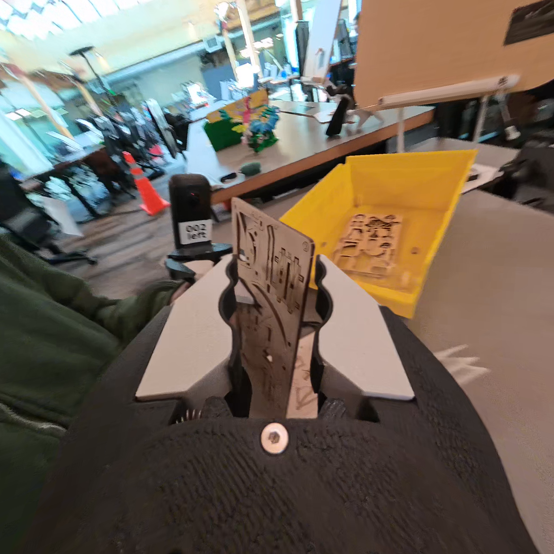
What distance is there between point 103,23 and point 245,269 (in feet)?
22.233

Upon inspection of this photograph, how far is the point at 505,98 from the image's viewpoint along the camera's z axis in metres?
2.007

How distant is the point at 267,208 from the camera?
641 mm

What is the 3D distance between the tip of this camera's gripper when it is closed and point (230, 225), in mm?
508

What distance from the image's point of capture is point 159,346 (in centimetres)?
7.6

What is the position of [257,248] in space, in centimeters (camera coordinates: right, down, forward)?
(-1.3, -1.9, 15.4)

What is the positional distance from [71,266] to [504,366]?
133.43 inches

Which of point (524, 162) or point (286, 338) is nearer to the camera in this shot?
point (286, 338)

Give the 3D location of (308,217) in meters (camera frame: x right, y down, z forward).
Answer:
(0.055, -0.105, 0.410)

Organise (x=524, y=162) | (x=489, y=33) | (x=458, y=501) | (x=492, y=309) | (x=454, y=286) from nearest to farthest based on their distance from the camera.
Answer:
(x=458, y=501) < (x=492, y=309) < (x=454, y=286) < (x=489, y=33) < (x=524, y=162)

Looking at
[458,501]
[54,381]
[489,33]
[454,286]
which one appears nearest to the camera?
[458,501]

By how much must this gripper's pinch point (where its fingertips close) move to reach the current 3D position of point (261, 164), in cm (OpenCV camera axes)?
(-4.6, -32.2, 53.8)

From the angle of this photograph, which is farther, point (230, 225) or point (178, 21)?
point (178, 21)

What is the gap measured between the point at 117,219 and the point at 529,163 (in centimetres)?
410.0

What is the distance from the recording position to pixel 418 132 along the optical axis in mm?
1034

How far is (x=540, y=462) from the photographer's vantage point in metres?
0.181

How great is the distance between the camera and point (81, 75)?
4.561 m

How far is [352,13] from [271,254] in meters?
6.883

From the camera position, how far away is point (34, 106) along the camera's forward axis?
14.610 feet

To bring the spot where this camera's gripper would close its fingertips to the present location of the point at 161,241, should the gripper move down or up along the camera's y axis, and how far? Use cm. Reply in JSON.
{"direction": "up", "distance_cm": 34.3}

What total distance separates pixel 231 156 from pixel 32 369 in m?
0.873

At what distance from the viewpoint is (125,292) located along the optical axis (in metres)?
1.852

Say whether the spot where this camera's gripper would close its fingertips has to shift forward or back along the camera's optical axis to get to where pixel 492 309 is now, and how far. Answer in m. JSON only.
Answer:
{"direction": "forward", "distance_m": 0.124}

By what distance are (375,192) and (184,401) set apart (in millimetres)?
523

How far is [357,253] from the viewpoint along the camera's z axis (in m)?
0.394

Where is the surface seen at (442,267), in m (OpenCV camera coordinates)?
(0.243, -0.014, 0.340)

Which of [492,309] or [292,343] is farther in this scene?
[492,309]
